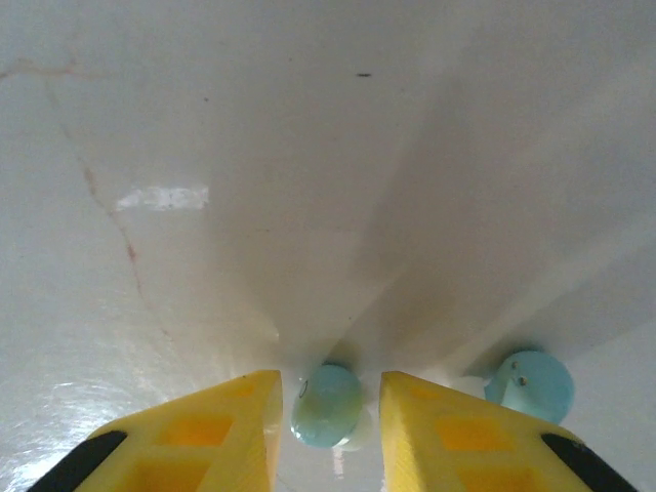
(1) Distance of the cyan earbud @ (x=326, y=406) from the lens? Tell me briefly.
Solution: Looking through the camera, the cyan earbud @ (x=326, y=406) is about 9.0 centimetres away.
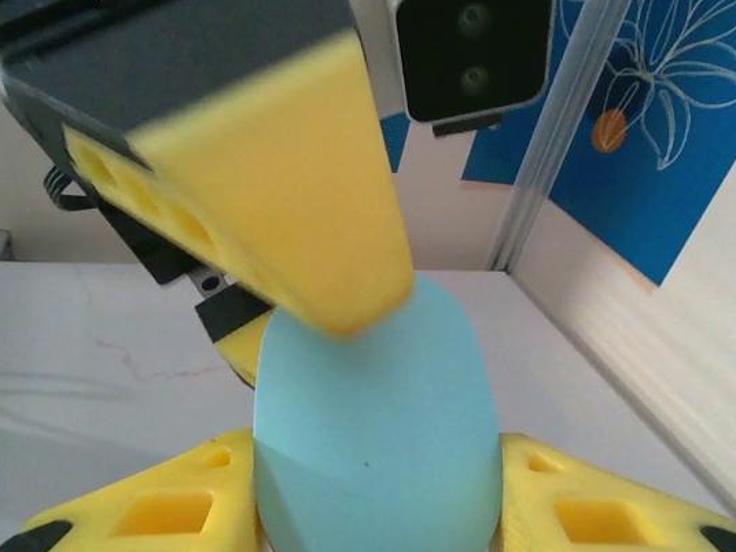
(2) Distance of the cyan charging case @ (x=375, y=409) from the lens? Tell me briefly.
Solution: Looking through the camera, the cyan charging case @ (x=375, y=409) is about 8.5 centimetres away.
